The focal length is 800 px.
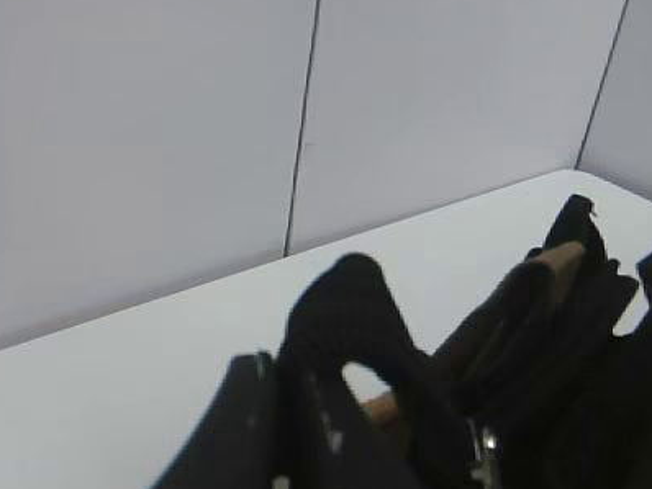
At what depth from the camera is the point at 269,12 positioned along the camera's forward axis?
0.468 metres

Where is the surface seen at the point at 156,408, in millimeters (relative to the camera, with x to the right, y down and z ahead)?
(-88, 85, 419)

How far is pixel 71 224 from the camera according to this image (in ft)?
1.460

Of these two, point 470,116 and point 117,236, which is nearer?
point 117,236

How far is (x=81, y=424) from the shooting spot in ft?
1.315

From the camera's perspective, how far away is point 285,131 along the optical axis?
525 mm

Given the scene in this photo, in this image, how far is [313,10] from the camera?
49.1 centimetres

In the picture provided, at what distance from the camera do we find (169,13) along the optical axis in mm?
422

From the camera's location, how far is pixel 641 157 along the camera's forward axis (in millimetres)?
774

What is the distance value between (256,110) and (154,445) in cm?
21.3

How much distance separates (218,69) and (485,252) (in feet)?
0.849

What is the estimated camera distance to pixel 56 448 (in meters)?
0.386

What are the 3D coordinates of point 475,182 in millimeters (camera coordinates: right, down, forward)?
(130, -55, 709)

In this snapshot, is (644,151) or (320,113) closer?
(320,113)

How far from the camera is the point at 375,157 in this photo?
60.0 cm

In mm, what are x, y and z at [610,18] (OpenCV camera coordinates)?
(253, -203, 733)

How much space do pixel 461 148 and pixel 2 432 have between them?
42.6 cm

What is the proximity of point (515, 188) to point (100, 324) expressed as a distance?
400 millimetres

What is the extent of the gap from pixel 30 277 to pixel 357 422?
386 millimetres

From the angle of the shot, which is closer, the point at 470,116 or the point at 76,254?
the point at 76,254

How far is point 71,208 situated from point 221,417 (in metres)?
0.369
